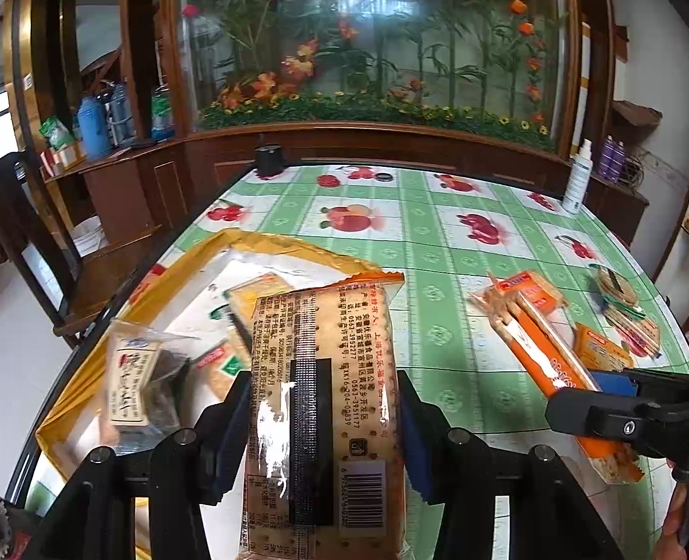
Point to the green fruit-print tablecloth.
Answer:
<435, 230>
Find an orange-edged cracker packet and give the pixel.
Answer:
<321, 419>
Where in the image can you see the yellow tray?
Answer:
<257, 242>
